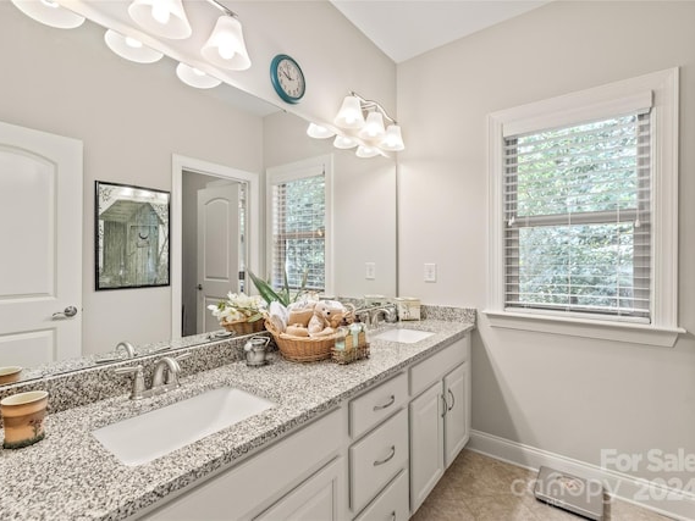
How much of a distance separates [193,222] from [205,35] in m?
0.74

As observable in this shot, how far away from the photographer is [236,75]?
1449 mm

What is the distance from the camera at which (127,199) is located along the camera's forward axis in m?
1.10

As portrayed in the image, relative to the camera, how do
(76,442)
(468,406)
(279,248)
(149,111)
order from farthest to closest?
(468,406)
(279,248)
(149,111)
(76,442)

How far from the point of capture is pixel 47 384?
92 centimetres

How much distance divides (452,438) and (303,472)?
1270 mm

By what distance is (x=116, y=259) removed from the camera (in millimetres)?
1075

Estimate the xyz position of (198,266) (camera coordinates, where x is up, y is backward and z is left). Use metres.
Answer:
(-0.02, -1.30, 0.56)

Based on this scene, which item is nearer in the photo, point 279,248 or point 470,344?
point 279,248

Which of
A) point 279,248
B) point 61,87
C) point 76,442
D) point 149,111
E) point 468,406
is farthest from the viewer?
point 468,406

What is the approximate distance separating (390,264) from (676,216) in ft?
4.90

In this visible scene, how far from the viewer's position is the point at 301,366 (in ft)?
4.56

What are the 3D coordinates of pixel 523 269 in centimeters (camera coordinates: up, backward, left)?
(-5, -214, -105)

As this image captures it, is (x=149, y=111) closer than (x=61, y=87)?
No

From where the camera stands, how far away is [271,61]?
163 cm

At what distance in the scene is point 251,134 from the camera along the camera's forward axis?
147 cm

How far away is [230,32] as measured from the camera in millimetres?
1315

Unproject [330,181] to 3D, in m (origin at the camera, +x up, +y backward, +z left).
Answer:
(0.45, -1.97, 0.10)

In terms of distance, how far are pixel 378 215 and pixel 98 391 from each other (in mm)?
1816

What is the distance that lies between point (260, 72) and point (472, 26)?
4.90ft

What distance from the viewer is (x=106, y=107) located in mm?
1036

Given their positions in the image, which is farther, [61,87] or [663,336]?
[663,336]

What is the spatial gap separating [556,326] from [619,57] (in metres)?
1.45
